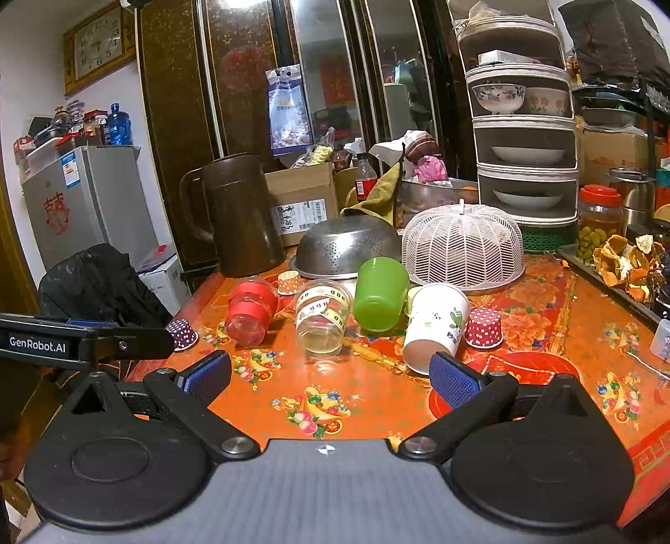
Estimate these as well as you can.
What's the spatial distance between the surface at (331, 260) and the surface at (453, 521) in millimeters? I get 540 millimetres.
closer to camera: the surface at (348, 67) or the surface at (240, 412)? The surface at (240, 412), I think.
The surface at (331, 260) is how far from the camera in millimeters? Its depth is about 570 millimetres.
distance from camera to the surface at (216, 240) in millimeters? It's about 654 millimetres away.
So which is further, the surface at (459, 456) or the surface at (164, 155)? The surface at (164, 155) sits farther back.
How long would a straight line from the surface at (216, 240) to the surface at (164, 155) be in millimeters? 782 millimetres
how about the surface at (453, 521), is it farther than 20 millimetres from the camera yes
